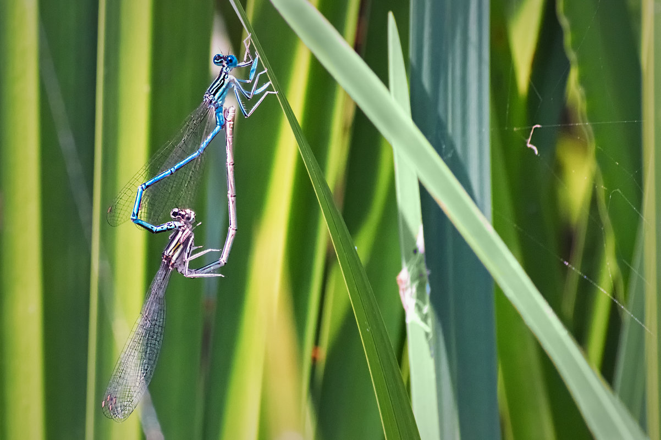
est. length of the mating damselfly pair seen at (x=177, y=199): 5 centimeters.
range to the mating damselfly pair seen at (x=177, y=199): 6 centimeters.
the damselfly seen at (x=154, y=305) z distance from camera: 6 centimeters.
